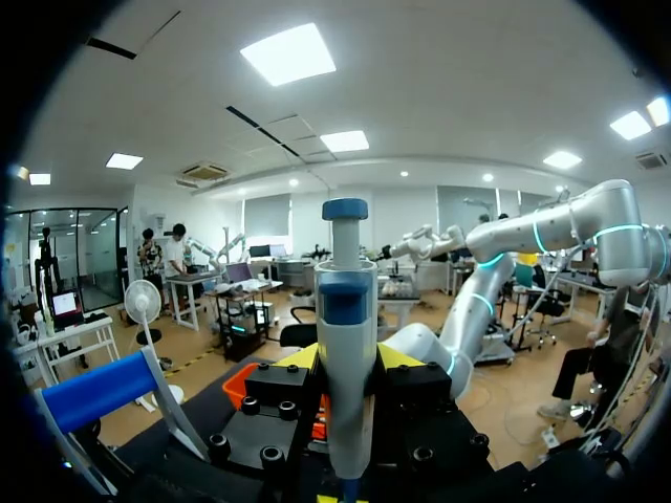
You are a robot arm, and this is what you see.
Operator: What's the depth of the surface at column 323, row 237 in this frame (meters)?
Robot: 5.42 m
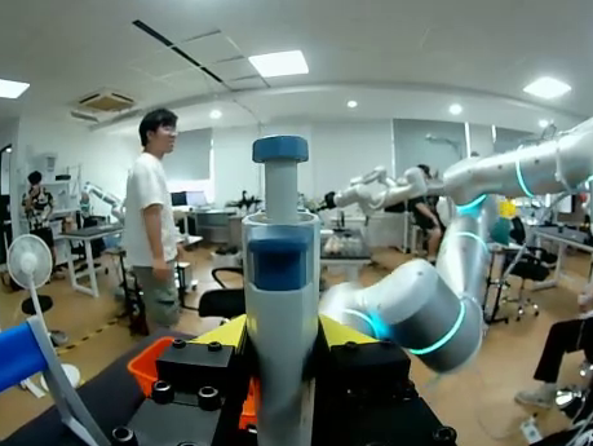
Operator: What's the depth of the surface at column 394, row 111 in this frame (meters)?
Robot: 4.38 m
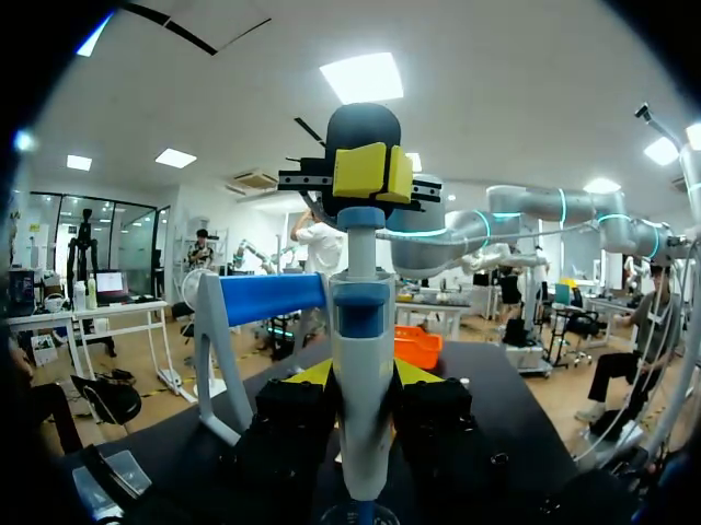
Operator: What's the depth of the surface at column 490, row 417 in this frame (meters)?
Robot: 0.35 m
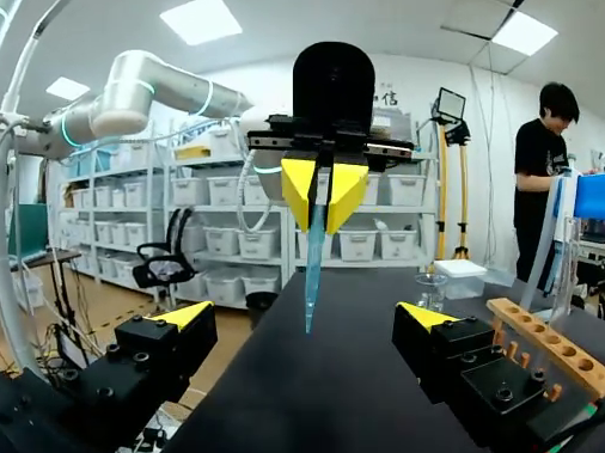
Operator: What's the depth of the surface at column 245, row 270 in this frame (meters)?
Robot: 2.26 m
